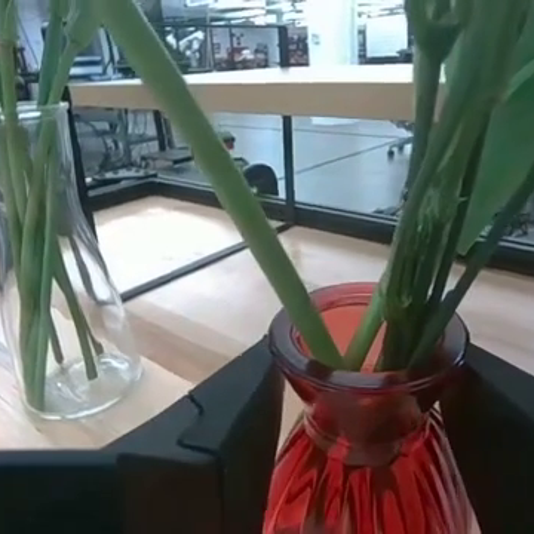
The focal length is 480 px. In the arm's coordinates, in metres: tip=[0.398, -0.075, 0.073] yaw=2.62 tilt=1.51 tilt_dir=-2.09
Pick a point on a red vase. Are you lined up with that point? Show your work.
Red vase: at (368, 423)
Where the gripper would land, going straight down: (361, 350)
Gap right in the picture: about 0.000 m
Gap up in the picture: about -0.026 m
Picture right, in the arm's axes = (cos(yaw), sin(yaw)) = (cos(2.62), sin(2.62)) = (-0.867, 0.498)
Picture up, in the arm's axes = (-sin(yaw), cos(yaw)) = (-0.498, -0.867)
Move = gap right * picture right + gap up * picture up = 0.000 * (-0.867, 0.498) + (-0.026) * (-0.498, -0.867) = (0.013, 0.023) m
Goal = tip + move = (0.398, -0.075) + (0.013, 0.023) = (0.411, -0.052) m
Distance to move = sqrt(0.013^2 + 0.023^2) = 0.026 m
Lined up (within 0.02 m)? 0.026 >= 0.02, so no
